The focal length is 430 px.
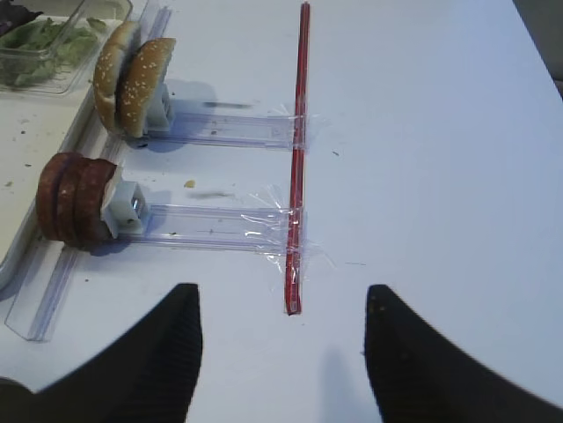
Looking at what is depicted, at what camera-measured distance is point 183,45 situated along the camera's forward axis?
0.478 m

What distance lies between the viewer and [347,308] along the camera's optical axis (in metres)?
0.303

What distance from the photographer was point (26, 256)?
31.8 cm

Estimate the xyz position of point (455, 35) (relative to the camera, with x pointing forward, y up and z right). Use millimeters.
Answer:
(506, 190, 200)

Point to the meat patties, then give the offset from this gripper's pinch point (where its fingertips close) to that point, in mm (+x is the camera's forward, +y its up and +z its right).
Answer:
[75, 198], offset (161, 25, -137)

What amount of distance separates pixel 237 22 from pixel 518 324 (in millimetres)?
421

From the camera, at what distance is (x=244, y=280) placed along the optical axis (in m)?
0.313

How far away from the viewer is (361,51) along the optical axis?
18.99 inches

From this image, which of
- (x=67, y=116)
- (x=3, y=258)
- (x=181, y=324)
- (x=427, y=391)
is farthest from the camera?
(x=67, y=116)

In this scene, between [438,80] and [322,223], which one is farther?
[438,80]

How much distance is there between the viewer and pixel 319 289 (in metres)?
0.311

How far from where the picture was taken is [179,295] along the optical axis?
0.108m

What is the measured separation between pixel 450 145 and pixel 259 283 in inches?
8.78

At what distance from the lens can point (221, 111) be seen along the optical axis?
16.47 inches

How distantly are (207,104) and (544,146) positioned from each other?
0.322 m

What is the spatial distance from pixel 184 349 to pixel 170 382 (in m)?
0.010

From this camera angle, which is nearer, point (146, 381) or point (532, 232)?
point (146, 381)

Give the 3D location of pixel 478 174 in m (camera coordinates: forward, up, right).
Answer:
(0.381, 0.021, 0.171)
